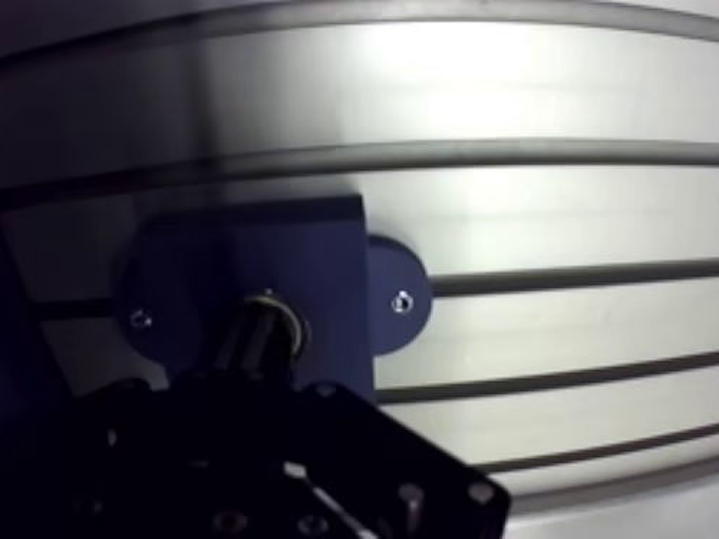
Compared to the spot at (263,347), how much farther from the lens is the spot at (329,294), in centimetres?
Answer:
~2.4 cm.
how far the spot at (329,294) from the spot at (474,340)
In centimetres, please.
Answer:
~7.0 cm.
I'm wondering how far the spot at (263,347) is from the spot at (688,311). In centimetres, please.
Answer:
~18.3 cm.
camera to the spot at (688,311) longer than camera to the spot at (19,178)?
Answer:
Yes.
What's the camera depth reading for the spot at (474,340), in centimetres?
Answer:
~21.3 cm.
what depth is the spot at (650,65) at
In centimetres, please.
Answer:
~16.7 cm.
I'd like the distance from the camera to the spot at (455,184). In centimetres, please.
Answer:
~18.6 cm.
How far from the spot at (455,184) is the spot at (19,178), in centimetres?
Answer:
~16.1 cm.
